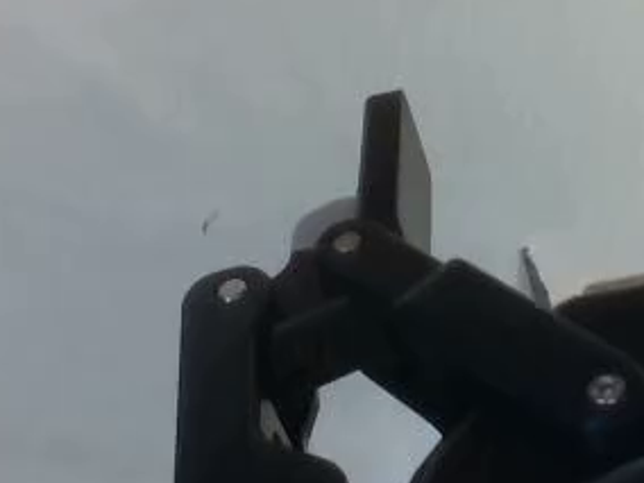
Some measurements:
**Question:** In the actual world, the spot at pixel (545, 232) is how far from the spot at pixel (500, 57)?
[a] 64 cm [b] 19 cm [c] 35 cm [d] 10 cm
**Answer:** d

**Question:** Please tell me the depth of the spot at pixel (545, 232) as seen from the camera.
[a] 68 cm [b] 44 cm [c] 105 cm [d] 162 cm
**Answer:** a

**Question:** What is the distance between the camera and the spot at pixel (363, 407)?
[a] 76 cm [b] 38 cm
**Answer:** a

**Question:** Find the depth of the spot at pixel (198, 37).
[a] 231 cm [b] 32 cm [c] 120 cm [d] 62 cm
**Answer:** d

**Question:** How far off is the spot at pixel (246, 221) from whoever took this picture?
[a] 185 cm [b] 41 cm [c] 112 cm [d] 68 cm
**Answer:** d

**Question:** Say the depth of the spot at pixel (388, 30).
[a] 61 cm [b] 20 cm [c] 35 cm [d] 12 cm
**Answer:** a

